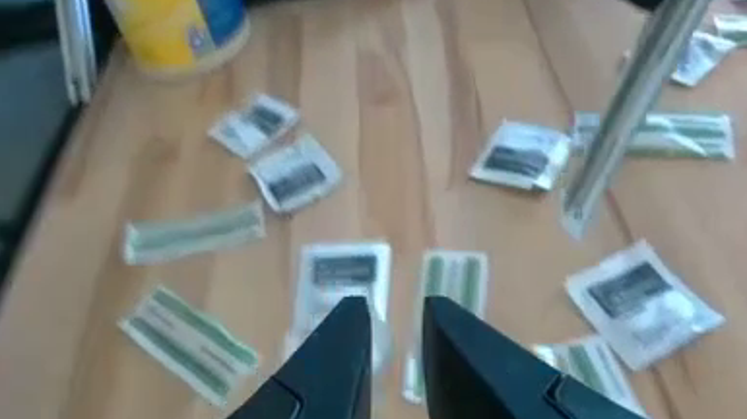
1. If you're looking at the thin packet at [520, 160] in the image and want to look at the green strip at [210, 330] next, which way do you shift your gaze, left or right?
Left.
2. In image coordinates where x increases rightward, what sign, positive or negative, does the horizontal displacement from the green strip at [210, 330] to the thin packet at [520, 160] have?
Positive.
3. Starting at the middle of the photo, does the path to the green-and-white strip at [167, 239] head away from or towards the right border?
Away from.
4. If only the right half of the picture were kept, would the green-and-white strip at [167, 239] be cropped out?
Yes.
